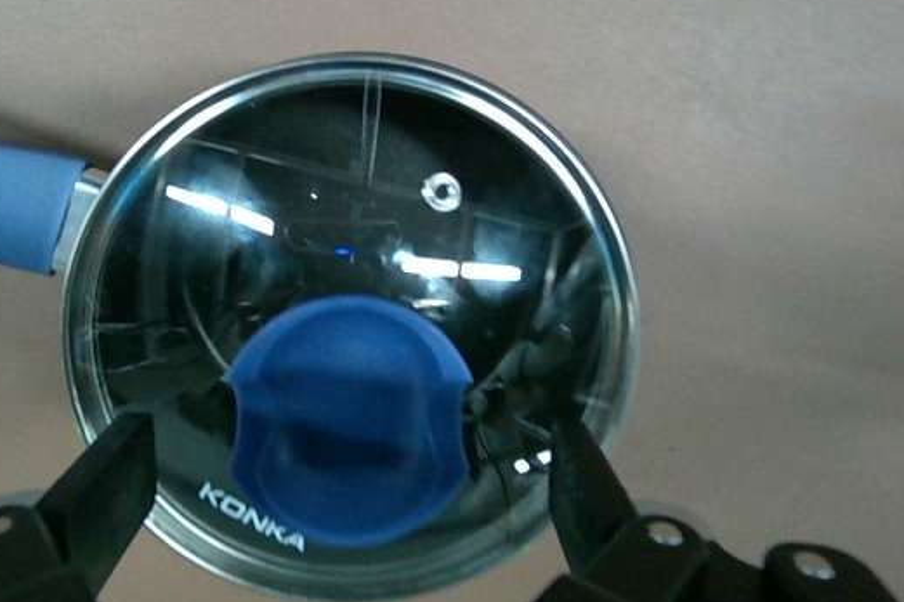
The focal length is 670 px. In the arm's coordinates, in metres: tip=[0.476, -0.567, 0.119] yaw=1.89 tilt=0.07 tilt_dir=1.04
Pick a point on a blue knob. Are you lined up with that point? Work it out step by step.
Blue knob: at (346, 422)
Going straight down, the gripper lands at: (353, 457)
Offset right in the picture ≈ -0.002 m
Offset up in the picture ≈ 0.011 m
Picture right, in the arm's axes = (cos(yaw), sin(yaw)) = (cos(1.89), sin(1.89)) = (-0.314, 0.949)
Picture up, in the arm's axes = (-sin(yaw), cos(yaw)) = (-0.949, -0.314)
Move = offset right × picture right + offset up × picture up = -0.002 × (-0.314, 0.949) + 0.011 × (-0.949, -0.314) = (-0.010, -0.005) m
New position = tip + move = (0.476, -0.567) + (-0.010, -0.005) = (0.466, -0.572) m
Distance to move = √((-0.010)² + (-0.005)²) = 0.011 m
Lined up (within 0.02 m)? 0.011 < 0.02, so yes
